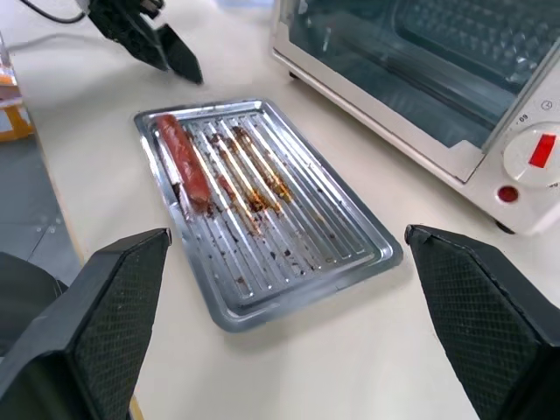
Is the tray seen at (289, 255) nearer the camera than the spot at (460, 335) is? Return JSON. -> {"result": false}
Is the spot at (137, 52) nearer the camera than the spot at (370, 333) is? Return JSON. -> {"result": false}
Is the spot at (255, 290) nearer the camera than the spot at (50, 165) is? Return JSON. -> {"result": true}
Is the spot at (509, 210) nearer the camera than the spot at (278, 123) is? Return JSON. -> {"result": true}
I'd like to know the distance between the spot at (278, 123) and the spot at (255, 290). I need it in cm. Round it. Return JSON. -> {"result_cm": 20}
